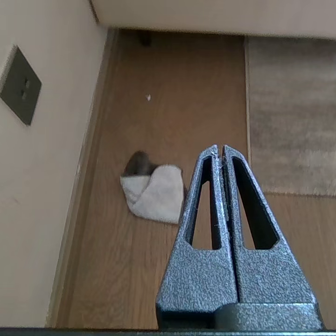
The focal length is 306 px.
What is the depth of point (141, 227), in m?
0.74
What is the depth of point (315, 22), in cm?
75.2
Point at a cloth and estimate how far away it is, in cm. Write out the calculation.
Pixel: (154, 194)
Edge pixels: (145, 218), (157, 164)
Span in the image = sqrt((157 - 145)**2 + (218 - 164)**2) = 55 px
True span ~ 13.9 cm
Depth = focal length * true span / span in the image = 306 * 13.9 / 55 = 77.3 cm
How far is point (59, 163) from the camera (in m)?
0.61
